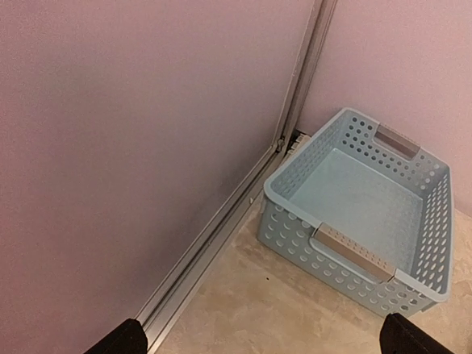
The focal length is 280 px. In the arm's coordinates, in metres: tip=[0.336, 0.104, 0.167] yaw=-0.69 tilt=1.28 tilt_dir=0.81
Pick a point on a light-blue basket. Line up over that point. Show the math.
Light-blue basket: at (357, 210)
Where the gripper would land: below the picture
Error right in the picture ≈ 0.178 m
Error up in the picture ≈ 0.239 m
Picture right, in the arm's axes = (cos(yaw), sin(yaw)) = (cos(-0.69), sin(-0.69)) = (0.771, -0.637)
Picture up, in the arm's axes = (-sin(yaw), cos(yaw)) = (0.637, 0.771)
Move = error right × picture right + error up × picture up = 0.178 × (0.771, -0.637) + 0.239 × (0.637, 0.771) = (0.289, 0.071) m
New position = tip + move = (0.336, 0.104) + (0.289, 0.071) = (0.625, 0.175) m
Distance to move = √(0.289² + 0.071²) = 0.298 m
Lined up before moving (within 0.02 m)? 0.298 ≥ 0.02, so no
